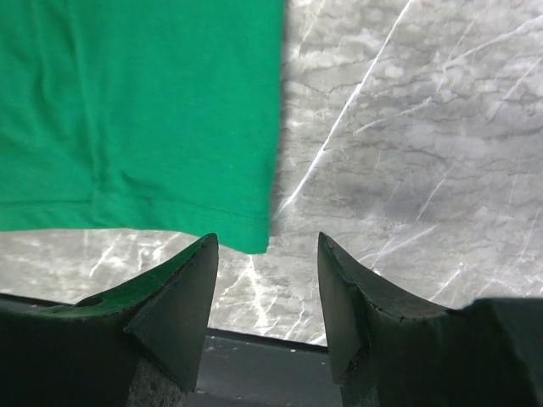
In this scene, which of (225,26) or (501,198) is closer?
(225,26)

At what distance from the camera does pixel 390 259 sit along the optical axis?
230 millimetres

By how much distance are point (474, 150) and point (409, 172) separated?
1.54 inches

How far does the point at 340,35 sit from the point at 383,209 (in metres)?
0.108

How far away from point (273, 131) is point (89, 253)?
16.9 cm

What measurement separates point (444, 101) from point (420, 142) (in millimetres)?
26

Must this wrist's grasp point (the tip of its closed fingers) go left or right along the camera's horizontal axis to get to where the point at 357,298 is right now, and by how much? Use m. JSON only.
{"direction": "right", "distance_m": 0.024}

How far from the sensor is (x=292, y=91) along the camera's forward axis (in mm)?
194

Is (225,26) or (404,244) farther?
(404,244)

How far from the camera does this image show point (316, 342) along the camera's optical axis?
0.863 feet

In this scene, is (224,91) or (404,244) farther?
(404,244)

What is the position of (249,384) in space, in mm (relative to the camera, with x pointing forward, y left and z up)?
(282, 24, -156)

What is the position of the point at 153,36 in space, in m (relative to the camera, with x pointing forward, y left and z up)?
(0.186, 0.070, 0.093)

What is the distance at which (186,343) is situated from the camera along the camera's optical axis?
0.329 feet

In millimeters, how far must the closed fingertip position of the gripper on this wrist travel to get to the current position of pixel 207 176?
84

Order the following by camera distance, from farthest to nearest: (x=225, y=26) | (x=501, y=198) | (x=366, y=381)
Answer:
(x=501, y=198) > (x=225, y=26) > (x=366, y=381)

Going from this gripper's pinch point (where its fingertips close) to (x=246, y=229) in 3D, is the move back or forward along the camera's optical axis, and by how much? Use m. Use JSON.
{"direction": "forward", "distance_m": 0.074}

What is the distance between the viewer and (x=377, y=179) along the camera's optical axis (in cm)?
20.9

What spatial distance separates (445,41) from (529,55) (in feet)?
0.148

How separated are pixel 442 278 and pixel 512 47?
0.148m

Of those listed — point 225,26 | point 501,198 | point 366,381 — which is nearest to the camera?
point 366,381

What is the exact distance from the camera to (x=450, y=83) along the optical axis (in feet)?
0.607

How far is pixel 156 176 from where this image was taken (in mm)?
216

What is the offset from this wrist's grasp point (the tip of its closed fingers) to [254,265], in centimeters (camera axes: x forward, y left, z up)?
(9.1, 1.2, -2.8)

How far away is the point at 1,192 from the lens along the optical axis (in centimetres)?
22.7

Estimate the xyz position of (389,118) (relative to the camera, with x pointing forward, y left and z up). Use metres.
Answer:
(0.195, -0.065, 0.049)

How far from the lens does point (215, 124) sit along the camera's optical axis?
20.2cm
